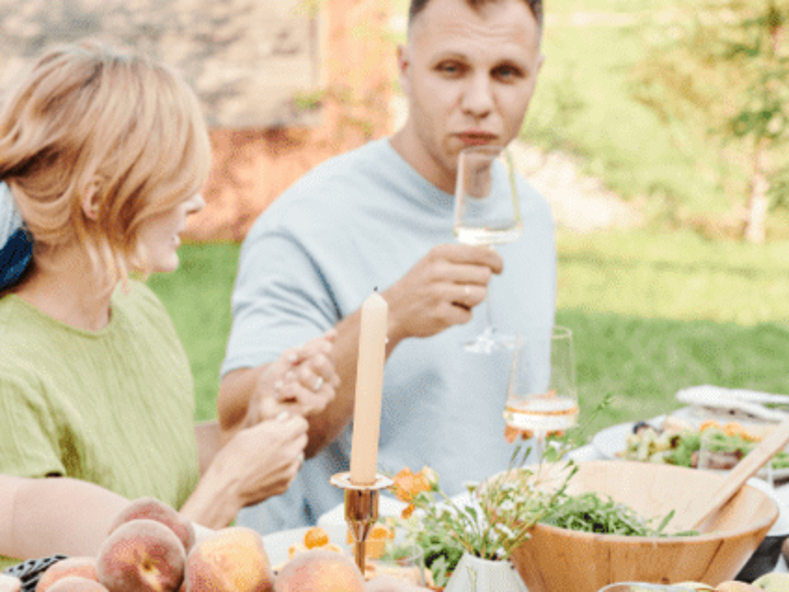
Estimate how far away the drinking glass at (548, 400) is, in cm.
262.5
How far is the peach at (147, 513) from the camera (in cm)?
165.3
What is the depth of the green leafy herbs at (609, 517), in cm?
218.4
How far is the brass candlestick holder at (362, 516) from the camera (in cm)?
181.3
